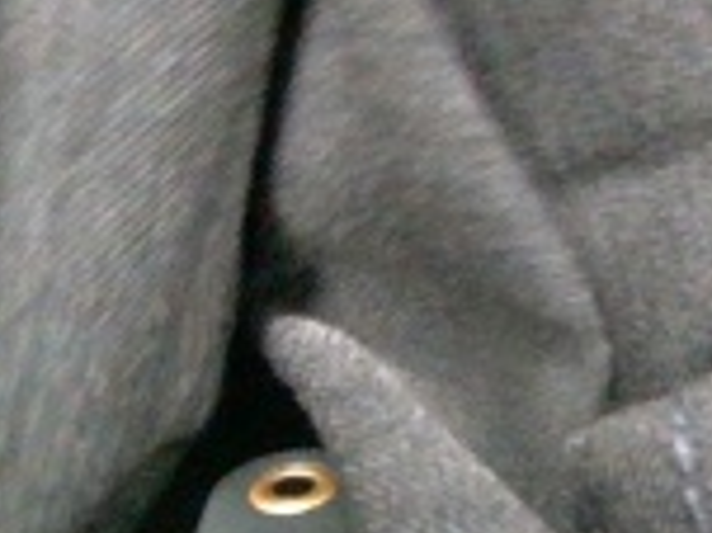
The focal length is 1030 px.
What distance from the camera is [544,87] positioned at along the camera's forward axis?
8.7 cm

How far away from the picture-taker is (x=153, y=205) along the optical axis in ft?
0.28

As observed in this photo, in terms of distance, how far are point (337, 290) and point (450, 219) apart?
0.01 m

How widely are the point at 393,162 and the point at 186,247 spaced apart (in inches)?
0.70

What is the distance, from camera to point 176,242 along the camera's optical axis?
85 millimetres

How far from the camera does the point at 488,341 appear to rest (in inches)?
3.36

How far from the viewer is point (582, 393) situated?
8.2 centimetres

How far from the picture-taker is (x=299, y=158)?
89mm

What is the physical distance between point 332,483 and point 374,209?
2.3cm

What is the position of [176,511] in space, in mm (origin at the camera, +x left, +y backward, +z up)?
(15, -93, -21)

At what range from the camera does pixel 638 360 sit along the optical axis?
0.08m

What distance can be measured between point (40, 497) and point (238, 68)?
0.04 m

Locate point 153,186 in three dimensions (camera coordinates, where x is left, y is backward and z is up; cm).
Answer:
(1.5, -8.5, 0.6)

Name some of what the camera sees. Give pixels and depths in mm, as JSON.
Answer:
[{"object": "cloth", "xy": [535, 120], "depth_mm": 87}]

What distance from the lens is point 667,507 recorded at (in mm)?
65
